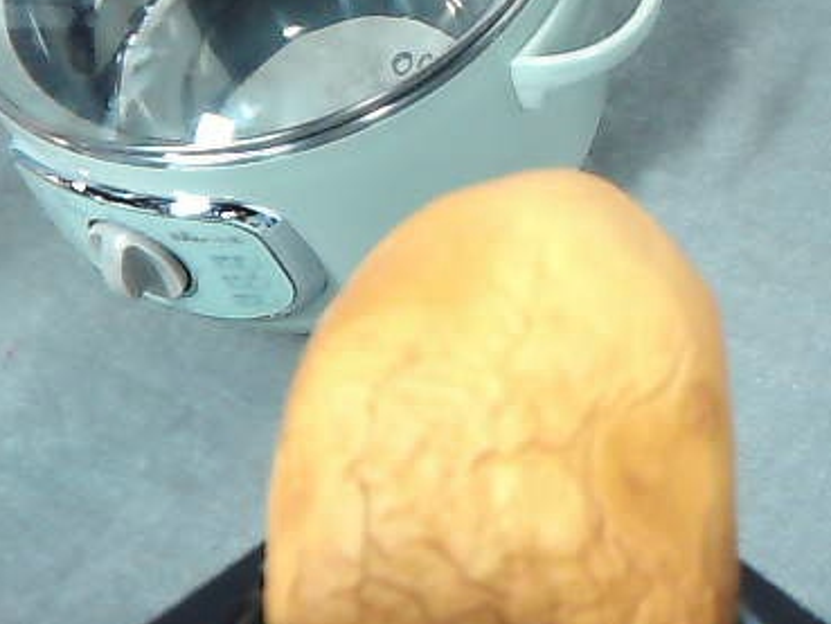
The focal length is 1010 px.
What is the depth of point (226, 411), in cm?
43.9
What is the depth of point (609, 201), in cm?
10.9
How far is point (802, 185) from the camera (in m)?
0.445
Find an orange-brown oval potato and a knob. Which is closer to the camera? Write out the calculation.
Orange-brown oval potato: pixel (503, 516), depth ≈ 8.8 cm
Knob: pixel (138, 266), depth ≈ 36.5 cm
Depths: 8.8 < 36.5
Closer to the camera: orange-brown oval potato
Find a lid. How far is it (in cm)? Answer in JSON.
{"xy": [138, 21], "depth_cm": 43.2}
